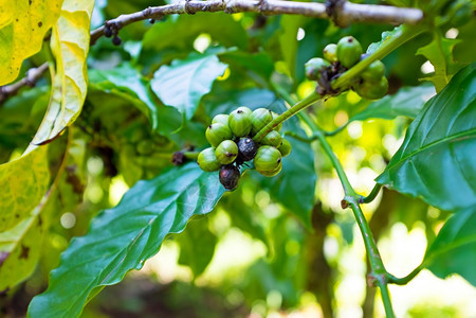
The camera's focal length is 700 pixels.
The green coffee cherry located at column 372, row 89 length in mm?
About 13 millimeters
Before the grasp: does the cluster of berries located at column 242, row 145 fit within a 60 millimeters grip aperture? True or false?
True
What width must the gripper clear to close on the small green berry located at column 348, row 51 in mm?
About 13 millimeters
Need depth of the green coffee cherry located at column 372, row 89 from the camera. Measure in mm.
About 284 millimeters
